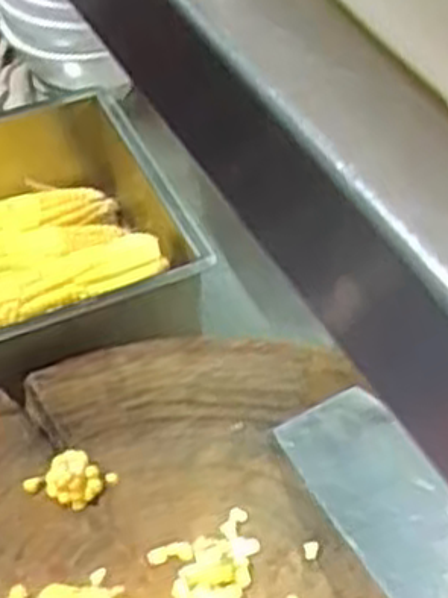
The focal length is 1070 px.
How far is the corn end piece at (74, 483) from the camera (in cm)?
65.4
